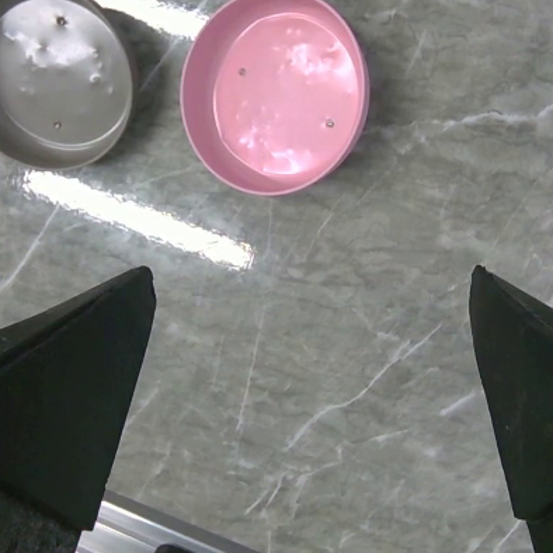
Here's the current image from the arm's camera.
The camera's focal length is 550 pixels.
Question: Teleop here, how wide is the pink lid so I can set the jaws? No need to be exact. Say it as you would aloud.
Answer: eleven centimetres

